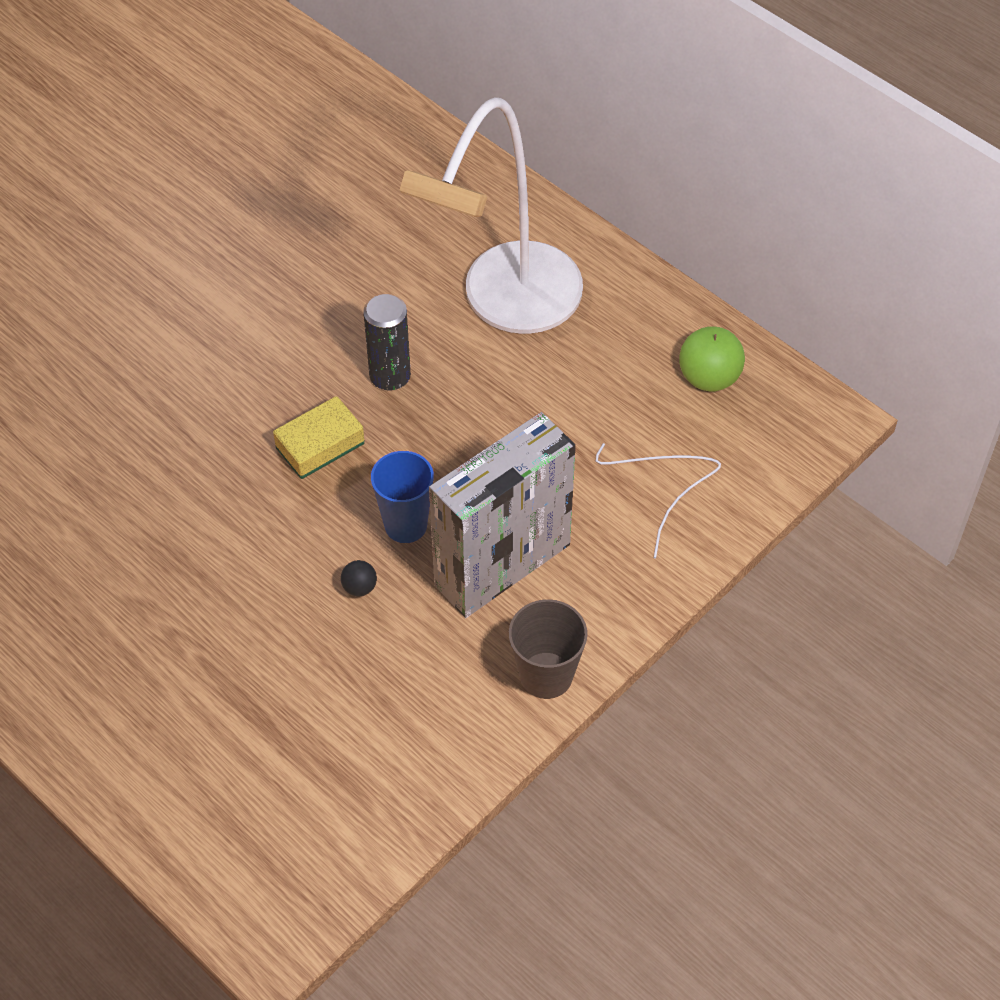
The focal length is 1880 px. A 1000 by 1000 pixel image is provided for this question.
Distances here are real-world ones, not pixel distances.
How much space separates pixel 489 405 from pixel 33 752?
705 millimetres

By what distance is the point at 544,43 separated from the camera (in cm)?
297.4

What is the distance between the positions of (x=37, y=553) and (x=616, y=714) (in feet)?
3.371

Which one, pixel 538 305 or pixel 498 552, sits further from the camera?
pixel 538 305

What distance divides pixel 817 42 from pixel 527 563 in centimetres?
86.9

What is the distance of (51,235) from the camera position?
2.546 m

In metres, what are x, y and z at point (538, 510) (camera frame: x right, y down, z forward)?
(0.044, 0.012, 2.142)

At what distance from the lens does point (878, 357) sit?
2860mm

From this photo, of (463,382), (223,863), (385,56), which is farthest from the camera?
(385,56)

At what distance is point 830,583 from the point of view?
3.057 m

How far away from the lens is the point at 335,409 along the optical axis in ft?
7.659

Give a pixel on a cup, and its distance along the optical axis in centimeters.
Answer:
(547, 645), 216.5 centimeters

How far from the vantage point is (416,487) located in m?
2.254

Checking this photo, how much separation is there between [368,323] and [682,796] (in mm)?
965

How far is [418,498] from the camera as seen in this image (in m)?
2.178

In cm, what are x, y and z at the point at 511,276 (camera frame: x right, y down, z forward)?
(1.5, -29.5, 248.0)

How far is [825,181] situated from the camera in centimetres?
269.4

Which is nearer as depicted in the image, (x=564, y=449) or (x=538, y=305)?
(x=564, y=449)
